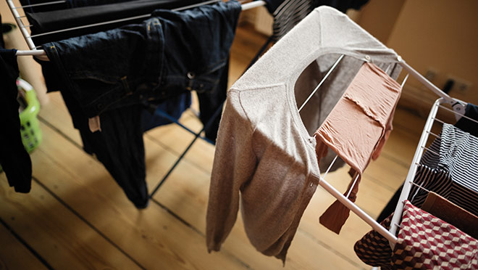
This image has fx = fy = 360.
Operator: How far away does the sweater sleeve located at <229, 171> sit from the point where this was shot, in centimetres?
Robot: 115.5
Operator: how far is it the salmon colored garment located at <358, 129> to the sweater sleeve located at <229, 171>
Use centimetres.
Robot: 41.6
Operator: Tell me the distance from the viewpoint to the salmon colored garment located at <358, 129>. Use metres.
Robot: 1.060
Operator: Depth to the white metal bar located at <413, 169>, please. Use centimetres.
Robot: 107.2
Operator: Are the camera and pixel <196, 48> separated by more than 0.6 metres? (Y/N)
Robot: Y
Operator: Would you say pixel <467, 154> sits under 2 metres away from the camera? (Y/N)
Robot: Y
